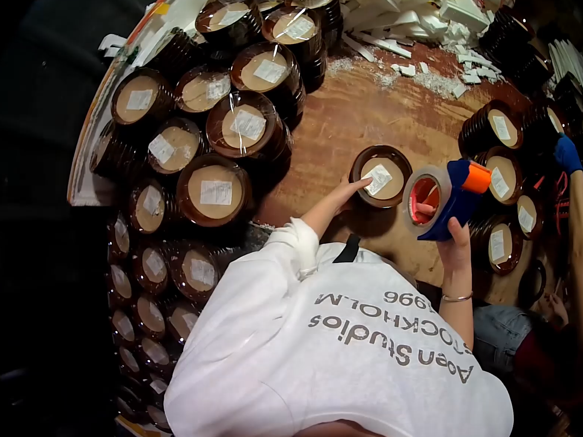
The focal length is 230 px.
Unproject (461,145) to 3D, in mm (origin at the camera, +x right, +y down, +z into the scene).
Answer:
(517, -229, 529)

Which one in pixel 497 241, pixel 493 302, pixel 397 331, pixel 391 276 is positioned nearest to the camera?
pixel 397 331

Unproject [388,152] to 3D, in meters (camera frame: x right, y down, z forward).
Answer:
(0.207, -0.144, 0.447)

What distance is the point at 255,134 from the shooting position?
445 millimetres

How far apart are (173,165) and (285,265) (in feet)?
1.222

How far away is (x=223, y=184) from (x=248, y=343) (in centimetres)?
35.1

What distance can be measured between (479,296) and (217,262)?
80.1 cm

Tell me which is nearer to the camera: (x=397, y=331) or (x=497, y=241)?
(x=397, y=331)

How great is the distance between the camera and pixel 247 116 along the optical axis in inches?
17.45

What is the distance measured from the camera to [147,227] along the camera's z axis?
1.657 feet

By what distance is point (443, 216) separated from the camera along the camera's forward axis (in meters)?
0.264

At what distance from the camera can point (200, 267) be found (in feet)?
1.617

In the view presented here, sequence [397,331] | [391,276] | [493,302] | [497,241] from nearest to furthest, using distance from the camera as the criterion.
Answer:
[397,331] → [391,276] → [497,241] → [493,302]

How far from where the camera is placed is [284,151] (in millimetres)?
538

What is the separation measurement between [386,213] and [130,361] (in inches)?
38.84

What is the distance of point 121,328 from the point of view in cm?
54.7

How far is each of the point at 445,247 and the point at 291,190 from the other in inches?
17.13

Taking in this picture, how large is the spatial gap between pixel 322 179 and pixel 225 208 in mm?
293

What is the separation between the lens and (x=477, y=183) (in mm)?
222

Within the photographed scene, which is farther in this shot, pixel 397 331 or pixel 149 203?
pixel 149 203

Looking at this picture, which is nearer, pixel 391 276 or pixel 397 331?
pixel 397 331

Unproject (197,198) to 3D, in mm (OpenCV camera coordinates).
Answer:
(-201, -42, 457)

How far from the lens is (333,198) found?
0.447 meters
